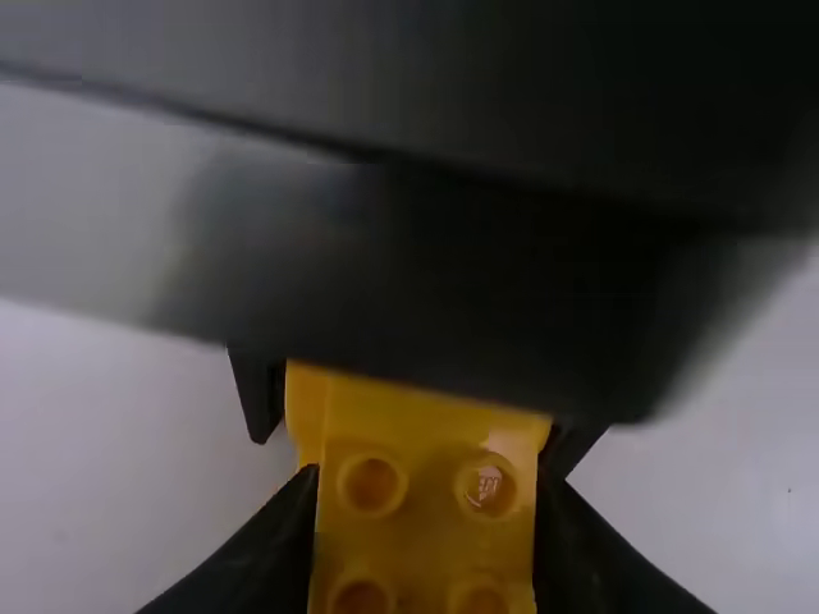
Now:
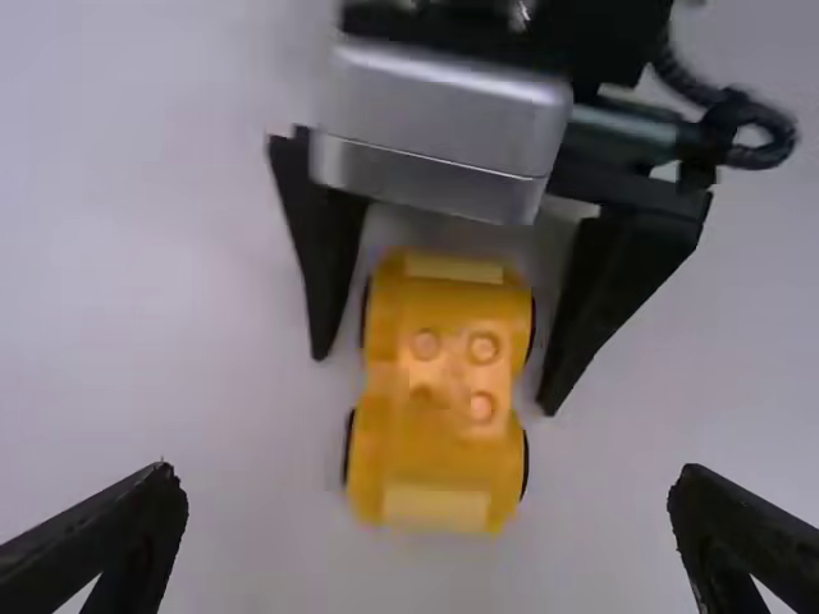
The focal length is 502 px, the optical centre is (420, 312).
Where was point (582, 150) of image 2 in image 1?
moved
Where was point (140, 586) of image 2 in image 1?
on the gripper
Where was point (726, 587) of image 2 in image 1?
on the gripper
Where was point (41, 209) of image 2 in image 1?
out of view
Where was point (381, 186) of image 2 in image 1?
moved
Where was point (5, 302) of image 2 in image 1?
out of view
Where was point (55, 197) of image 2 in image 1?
out of view
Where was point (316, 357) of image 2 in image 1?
moved
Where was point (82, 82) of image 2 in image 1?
out of view
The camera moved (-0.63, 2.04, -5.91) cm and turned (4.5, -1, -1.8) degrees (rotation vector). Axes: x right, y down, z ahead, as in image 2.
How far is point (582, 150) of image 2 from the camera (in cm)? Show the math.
Same point in image 1: it moved, so can't triangulate
Depth: about 13.1 cm
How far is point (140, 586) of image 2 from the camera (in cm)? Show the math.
Same point in image 1: it moves with the camera, so can't triangulate
Depth: about 8.2 cm
